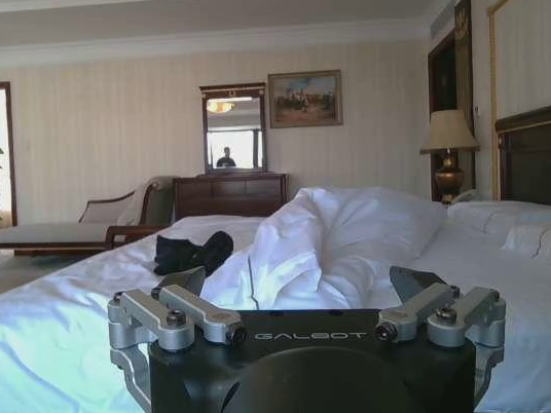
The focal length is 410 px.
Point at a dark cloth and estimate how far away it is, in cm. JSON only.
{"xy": [177, 254], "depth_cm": 119.2}
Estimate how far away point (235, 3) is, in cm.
375.6
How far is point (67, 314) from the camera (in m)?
0.938
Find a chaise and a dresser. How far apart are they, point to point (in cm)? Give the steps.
Chaise: pixel (145, 207), depth ≈ 390.4 cm
Dresser: pixel (239, 194), depth ≈ 407.6 cm
Offset in the image plane ≈ 89.5 cm
Depth offset = 407.6 - 390.4 = 17.2 cm
Distance = √(offset in the image plane² + depth offset²) = √(89.5² + 17.2²) = 91.1 cm
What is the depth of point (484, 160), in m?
2.992
